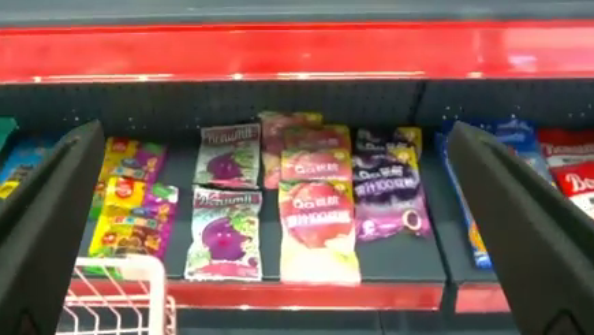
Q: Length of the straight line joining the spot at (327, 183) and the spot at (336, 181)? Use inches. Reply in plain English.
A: That's roughly 0.6 in.
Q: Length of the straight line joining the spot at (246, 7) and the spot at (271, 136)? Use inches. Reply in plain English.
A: That's roughly 18.0 in.
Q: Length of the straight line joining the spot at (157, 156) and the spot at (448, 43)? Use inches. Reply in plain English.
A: That's roughly 21.8 in.
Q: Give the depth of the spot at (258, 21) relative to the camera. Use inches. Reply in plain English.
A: About 12.0 in.
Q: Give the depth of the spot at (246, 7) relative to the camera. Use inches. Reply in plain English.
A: Looks like 12.4 in.
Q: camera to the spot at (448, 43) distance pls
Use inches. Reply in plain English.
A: Maybe 12.6 in.
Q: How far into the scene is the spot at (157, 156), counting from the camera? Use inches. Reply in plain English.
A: Roughly 29.4 in from the viewpoint.
